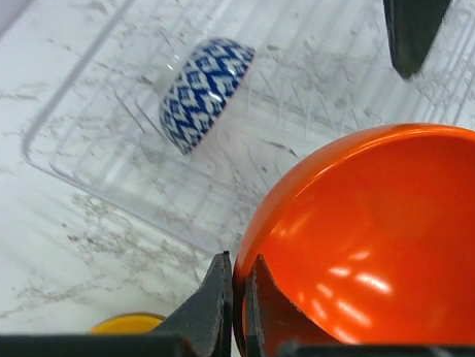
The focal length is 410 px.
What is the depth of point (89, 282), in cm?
40.3
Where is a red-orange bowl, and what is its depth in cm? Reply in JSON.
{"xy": [401, 234], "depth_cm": 17.1}
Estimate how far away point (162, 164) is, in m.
0.436
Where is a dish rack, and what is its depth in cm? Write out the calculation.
Position in the image: (320, 82)
Opposite edges: (44, 108), (461, 108)
Size in pixels = 461 - 44 = 417 px
Real size ≈ 46.9 cm
Depth = focal length · real size / size in pixels = 410 · 46.9 / 417 = 46.1 cm
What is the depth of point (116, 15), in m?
0.504
